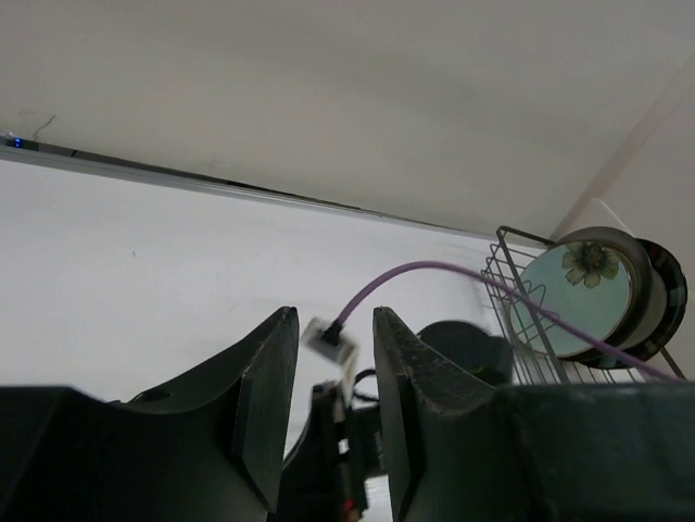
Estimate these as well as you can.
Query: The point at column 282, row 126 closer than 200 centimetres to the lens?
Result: yes
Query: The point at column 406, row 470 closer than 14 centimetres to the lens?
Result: yes
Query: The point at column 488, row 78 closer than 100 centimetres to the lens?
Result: yes
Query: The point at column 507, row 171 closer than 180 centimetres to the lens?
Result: yes
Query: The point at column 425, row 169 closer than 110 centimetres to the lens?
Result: yes
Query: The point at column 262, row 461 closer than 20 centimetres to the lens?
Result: yes
